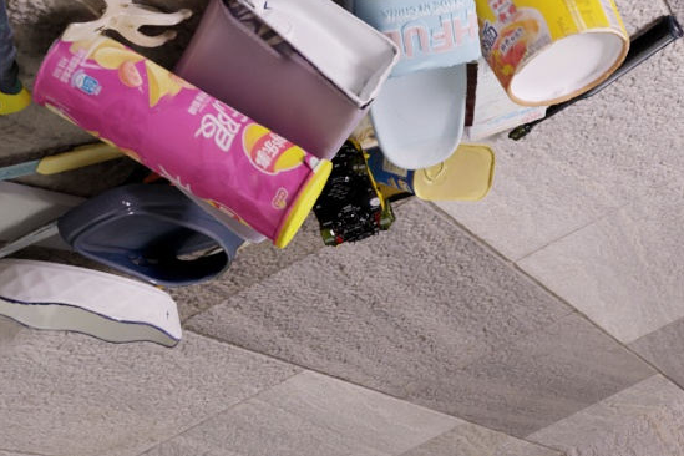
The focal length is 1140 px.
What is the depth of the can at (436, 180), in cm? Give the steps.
Opposite edges: (369, 171), (494, 171)
Actual size parallel to the image plane: about 12.2 cm
Size in pixels = 494 - 369 = 125 px
Depth = focal length * actual size / size in pixels = 1140 * 12.2 / 125 = 111.3 cm
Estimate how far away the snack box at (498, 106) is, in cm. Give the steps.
Opposite edges: (466, 108), (547, 108)
Actual size parallel to the image plane: about 7.8 cm
Size in pixels = 547 - 466 = 81 px
Depth = focal length * actual size / size in pixels = 1140 * 7.8 / 81 = 109.8 cm
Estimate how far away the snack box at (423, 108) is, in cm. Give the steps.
Opposite edges: (353, 136), (465, 135)
Actual size parallel to the image plane: about 10.1 cm
Size in pixels = sqrt((465 - 353)^2 + (136 - 135)^2) = 112 px
Depth = focal length * actual size / size in pixels = 1140 * 10.1 / 112 = 102.8 cm
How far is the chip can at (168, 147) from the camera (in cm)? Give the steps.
Opposite edges: (45, 55), (310, 207)
Actual size parallel to the image plane: about 22.0 cm
Size in pixels = sqrt((310 - 45)^2 + (207 - 55)^2) = 305 px
Depth = focal length * actual size / size in pixels = 1140 * 22.0 / 305 = 82.2 cm
